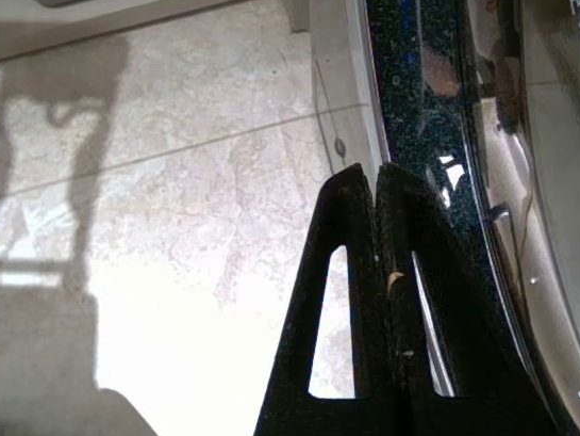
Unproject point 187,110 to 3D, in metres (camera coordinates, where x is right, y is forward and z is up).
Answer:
(-0.101, 0.705, 0.108)

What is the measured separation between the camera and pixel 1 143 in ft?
2.311

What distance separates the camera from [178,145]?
2.287 feet

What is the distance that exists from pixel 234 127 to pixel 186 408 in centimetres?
27.3

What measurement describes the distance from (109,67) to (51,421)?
1.141 ft

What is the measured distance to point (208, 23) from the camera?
2.377 ft

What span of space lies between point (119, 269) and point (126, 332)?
0.197 ft

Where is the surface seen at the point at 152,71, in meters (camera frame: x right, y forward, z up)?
(-0.138, 0.715, 0.149)

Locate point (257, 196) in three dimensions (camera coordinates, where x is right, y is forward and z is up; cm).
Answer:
(-3.0, 68.2, 2.1)

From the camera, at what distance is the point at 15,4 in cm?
69.4

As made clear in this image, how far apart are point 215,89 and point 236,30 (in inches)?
2.68

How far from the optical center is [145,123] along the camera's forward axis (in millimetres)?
704

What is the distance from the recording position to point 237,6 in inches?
28.65

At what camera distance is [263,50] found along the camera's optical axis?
0.715 meters

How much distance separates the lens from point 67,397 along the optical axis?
64.5cm

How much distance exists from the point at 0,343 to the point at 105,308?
4.00 inches

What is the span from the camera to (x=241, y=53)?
716 millimetres
